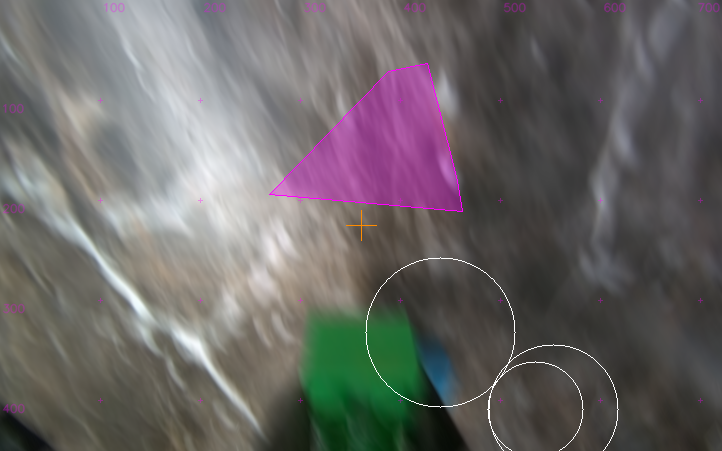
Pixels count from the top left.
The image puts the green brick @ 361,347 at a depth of 0.07m.
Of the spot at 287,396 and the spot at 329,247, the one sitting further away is the spot at 329,247.
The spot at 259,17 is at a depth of 0.08m.
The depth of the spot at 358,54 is 0.09m.
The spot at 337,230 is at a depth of 0.12m.
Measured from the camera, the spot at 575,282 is 0.14m away.
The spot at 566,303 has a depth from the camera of 0.15m.
